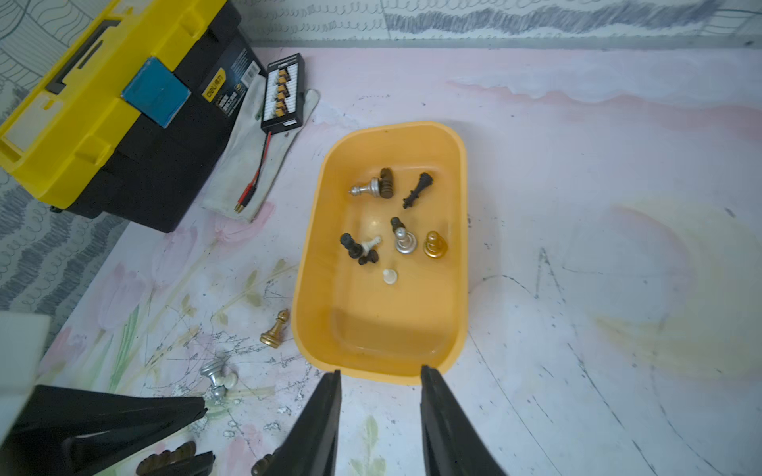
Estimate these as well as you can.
how far is the storage box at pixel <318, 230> off the gripper centerline, left or right? Measure in inches. Use a full sentence.
The arm's lateral step to align the jaws with the storage box is 2.7 inches left.
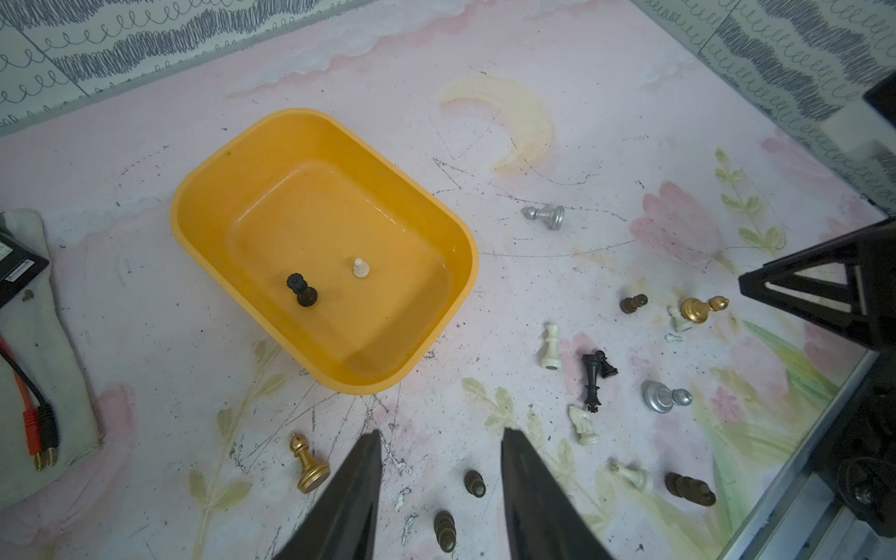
how far is the storage box at pixel <309, 209> off the gripper centerline, left or right? Measure in inches. Use a full sentence.
The arm's lateral step to align the jaws with the storage box at pixel <309, 209> is 5.5 inches left.
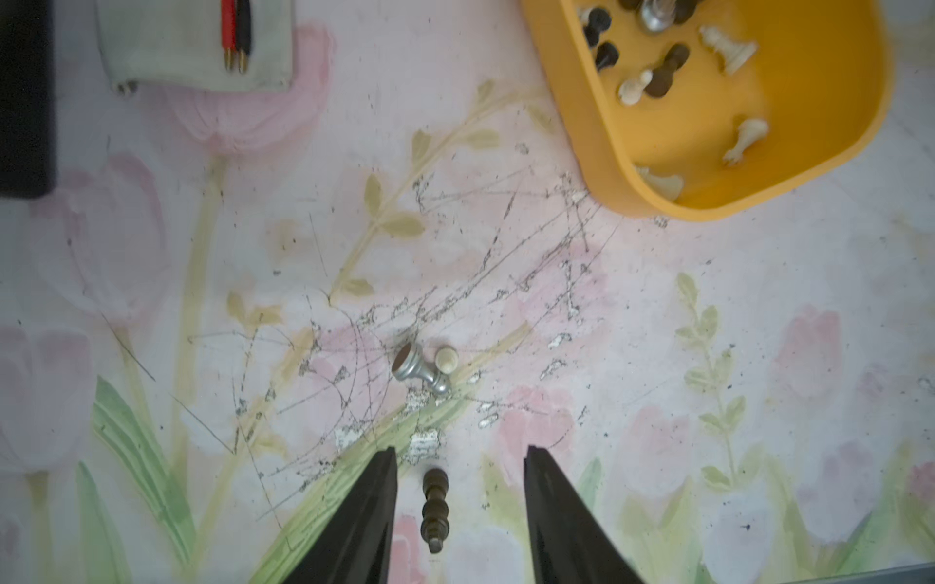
how far is the cream pawn at pixel <445, 359> off the gripper centerline, left or right? Measure in inches. Use a full sentence.
The arm's lateral step to align the jaws with the cream pawn at pixel <445, 359> is 0.4 inches left.
